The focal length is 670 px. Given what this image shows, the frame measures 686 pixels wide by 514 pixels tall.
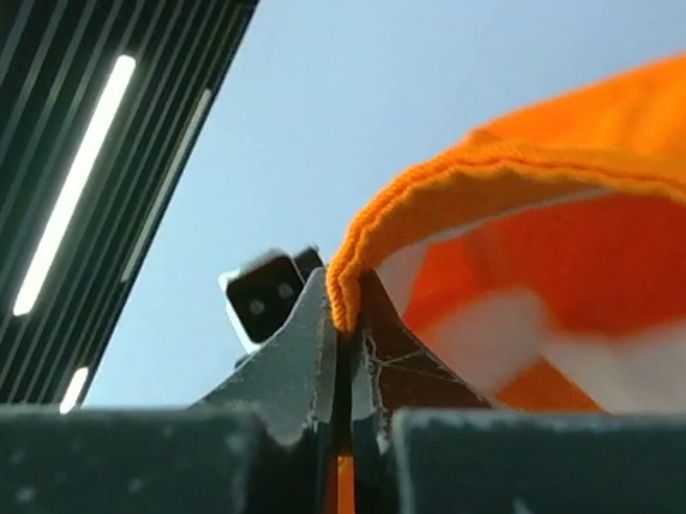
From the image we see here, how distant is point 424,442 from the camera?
0.112ft

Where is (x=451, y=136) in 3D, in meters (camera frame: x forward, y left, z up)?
(0.740, -0.122, 0.136)

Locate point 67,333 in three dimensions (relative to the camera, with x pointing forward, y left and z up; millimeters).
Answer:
(3170, 1286, -353)

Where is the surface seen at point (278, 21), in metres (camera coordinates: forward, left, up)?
(0.754, 0.074, 0.271)

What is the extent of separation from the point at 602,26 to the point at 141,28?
7.060 feet

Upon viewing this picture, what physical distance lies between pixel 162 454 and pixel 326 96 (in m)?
0.749

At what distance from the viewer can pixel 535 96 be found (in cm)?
71.9

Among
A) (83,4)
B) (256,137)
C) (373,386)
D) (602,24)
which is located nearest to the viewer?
(373,386)

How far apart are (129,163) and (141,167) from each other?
0.108 metres

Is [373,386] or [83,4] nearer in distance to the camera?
[373,386]

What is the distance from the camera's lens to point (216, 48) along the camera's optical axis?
121.03 inches

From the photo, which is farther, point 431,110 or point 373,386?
point 431,110

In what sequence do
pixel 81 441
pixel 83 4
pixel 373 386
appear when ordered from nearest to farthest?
pixel 81 441 → pixel 373 386 → pixel 83 4

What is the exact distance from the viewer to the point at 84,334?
332.5cm

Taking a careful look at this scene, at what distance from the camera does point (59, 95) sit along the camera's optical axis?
2.258 meters

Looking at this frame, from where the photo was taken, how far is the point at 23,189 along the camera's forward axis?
2.338 metres

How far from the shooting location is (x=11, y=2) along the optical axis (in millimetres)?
1855

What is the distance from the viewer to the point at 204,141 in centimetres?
78.8

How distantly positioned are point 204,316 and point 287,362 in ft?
2.438

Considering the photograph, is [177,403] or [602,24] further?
[177,403]

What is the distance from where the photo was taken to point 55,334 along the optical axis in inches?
120.97

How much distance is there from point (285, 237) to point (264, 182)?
0.225ft

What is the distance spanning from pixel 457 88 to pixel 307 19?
0.187 m
